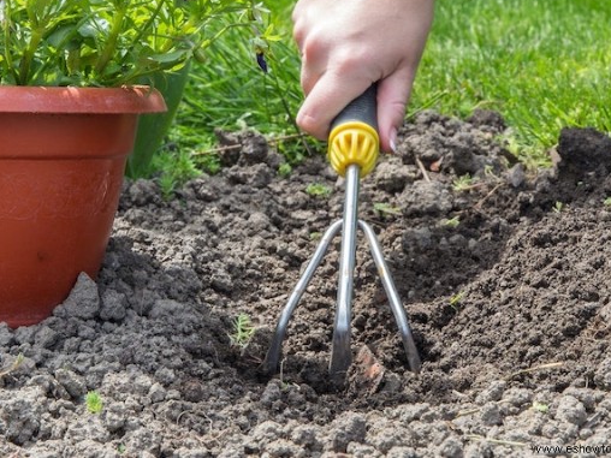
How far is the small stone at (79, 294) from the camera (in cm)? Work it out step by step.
Edges: (87, 274), (57, 316)
Actual size ≈ 3.2 cm
Size in pixels = √((87 − 57)² + (316 − 274)²) = 52 px
Focal length ≈ 2180 px
Depth = focal length × actual size / size in pixels = 2180 × 3.2 / 52 = 134.2 cm
